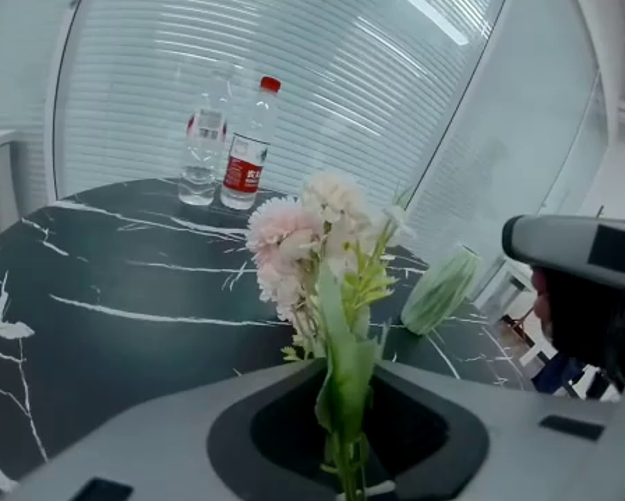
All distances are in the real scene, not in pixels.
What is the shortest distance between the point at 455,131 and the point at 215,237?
0.773 metres

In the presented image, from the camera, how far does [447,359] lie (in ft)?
0.743

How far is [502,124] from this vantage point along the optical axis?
0.572m

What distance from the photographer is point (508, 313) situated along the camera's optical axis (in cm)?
202.4

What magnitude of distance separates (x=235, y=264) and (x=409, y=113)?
2.143ft

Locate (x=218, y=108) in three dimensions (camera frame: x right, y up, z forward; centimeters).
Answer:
(-14.7, 21.4, 27.8)

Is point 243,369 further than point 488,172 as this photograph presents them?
No

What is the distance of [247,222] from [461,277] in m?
0.335

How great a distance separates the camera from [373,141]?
58.1 centimetres

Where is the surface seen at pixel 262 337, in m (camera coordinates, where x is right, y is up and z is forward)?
(-0.047, -0.080, 0.187)

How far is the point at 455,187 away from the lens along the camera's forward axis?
70.1cm

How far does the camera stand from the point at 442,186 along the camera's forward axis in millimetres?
687

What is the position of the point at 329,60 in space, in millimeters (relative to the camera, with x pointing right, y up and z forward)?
(29, 491, 438)

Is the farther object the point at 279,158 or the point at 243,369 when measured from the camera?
the point at 279,158

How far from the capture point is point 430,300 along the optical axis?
22.4 cm

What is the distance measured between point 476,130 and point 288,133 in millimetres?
675

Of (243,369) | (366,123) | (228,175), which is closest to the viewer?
(243,369)

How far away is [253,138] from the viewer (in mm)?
328

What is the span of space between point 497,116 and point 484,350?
2.843 ft

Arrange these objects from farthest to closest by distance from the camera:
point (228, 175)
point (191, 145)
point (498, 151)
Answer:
point (498, 151) → point (228, 175) → point (191, 145)

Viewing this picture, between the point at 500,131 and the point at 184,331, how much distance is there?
1108 mm

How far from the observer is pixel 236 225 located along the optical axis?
0.345m

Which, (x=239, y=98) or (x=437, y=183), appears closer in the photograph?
(x=239, y=98)
